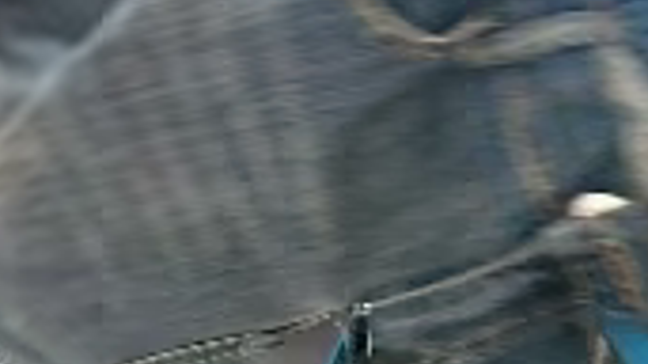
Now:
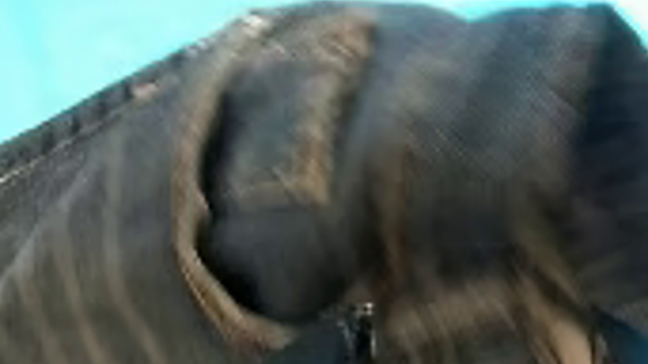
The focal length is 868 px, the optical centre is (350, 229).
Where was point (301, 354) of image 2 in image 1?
on the gripper
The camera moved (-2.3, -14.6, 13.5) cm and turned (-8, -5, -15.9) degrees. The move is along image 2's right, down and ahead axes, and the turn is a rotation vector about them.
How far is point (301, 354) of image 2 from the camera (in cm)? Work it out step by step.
Same point in image 1: it moves with the camera, so can't triangulate
Depth by eye: about 14.0 cm
